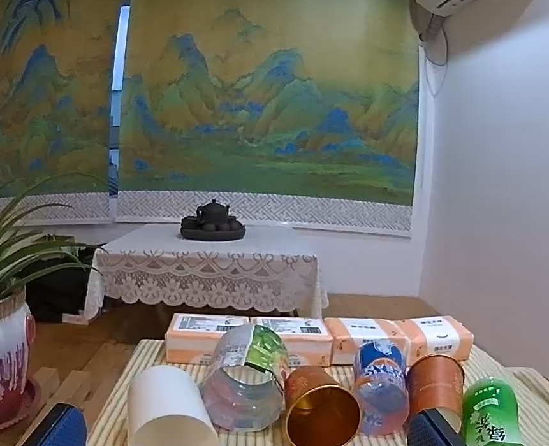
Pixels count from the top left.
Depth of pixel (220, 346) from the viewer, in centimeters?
Roughly 39.5 cm from the viewpoint.

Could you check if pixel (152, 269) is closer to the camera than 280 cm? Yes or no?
yes

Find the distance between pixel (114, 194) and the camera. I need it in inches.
71.5 in.

